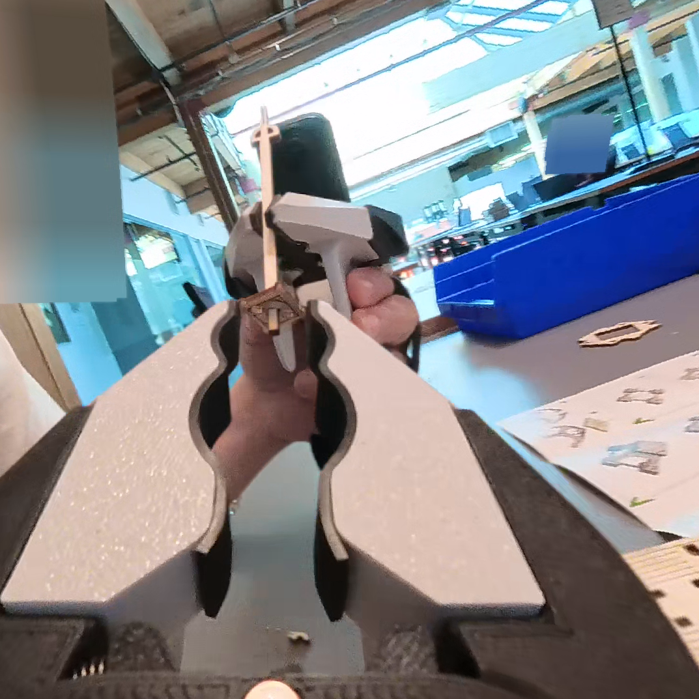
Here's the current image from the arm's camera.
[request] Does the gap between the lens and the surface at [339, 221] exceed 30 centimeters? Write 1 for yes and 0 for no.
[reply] 0
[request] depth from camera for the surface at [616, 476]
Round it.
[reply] I'd estimate 28 centimeters.
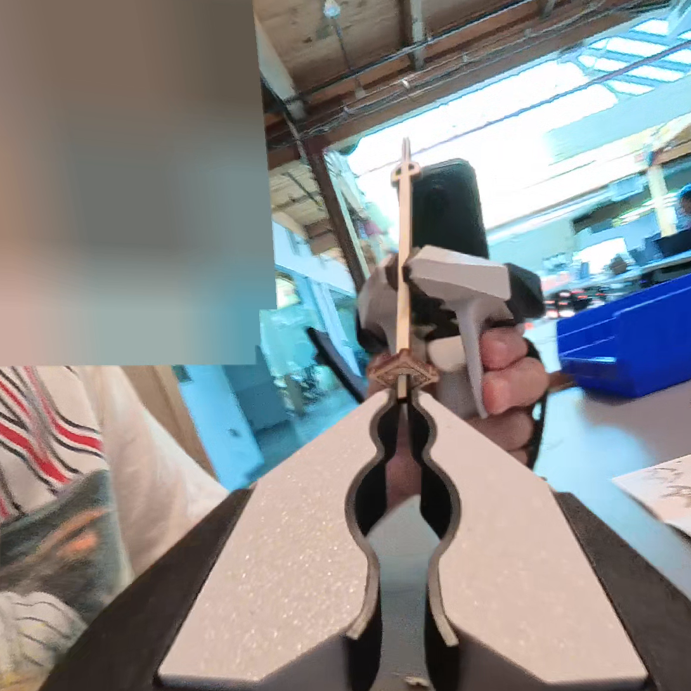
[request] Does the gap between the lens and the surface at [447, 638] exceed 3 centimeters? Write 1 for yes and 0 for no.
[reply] 1
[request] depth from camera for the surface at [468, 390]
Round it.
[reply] I'd estimate 23 centimeters.
